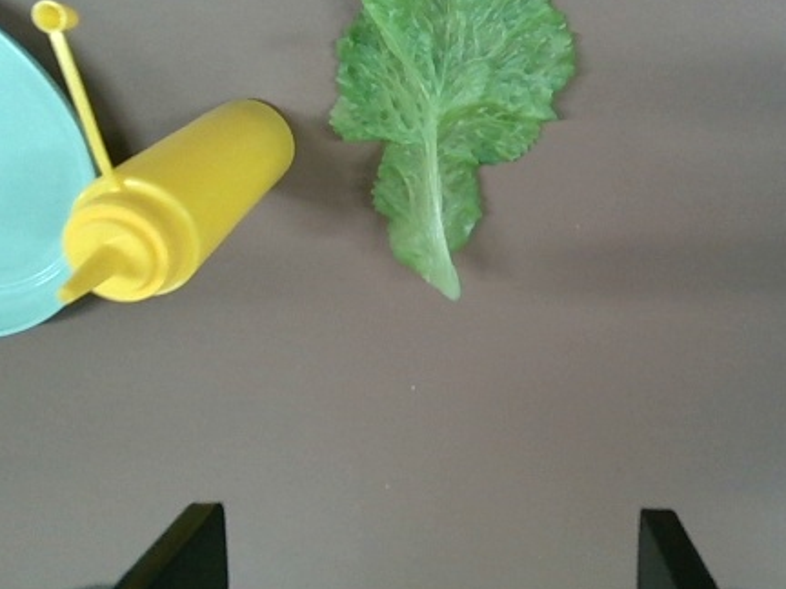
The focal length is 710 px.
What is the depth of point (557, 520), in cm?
48.6
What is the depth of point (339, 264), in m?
0.410
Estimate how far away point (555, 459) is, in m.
0.464
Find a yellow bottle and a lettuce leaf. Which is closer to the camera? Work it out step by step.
Yellow bottle: pixel (159, 211), depth ≈ 24.8 cm
Lettuce leaf: pixel (457, 48), depth ≈ 34.3 cm
Compare the depths: 24.8 < 34.3
Closer: yellow bottle
